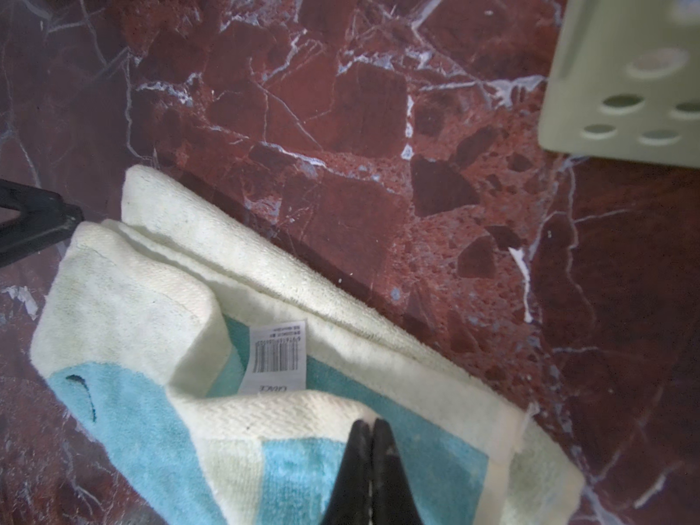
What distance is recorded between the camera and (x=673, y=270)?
3.62 inches

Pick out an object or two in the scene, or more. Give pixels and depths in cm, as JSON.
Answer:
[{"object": "white barcode label", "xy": [276, 359], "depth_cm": 13.0}]

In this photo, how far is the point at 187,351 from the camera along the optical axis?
143 mm

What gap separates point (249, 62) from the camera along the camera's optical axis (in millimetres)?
172

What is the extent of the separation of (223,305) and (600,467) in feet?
0.54

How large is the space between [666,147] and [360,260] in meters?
0.11

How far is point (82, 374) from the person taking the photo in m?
0.17

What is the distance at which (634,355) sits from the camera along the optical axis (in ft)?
0.31

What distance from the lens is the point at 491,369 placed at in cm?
11.1

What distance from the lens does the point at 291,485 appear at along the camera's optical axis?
107mm

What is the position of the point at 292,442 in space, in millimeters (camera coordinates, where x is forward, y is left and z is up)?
(109, 20, -61)

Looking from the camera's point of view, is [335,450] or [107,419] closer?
[335,450]

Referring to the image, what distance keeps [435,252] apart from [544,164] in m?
0.05

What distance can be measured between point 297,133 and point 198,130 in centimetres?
7.0

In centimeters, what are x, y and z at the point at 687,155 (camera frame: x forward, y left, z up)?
(8.4, -10.2, 3.0)

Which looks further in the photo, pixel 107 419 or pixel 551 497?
pixel 107 419

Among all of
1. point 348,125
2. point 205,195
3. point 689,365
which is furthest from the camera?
point 205,195

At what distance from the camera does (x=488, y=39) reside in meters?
0.12
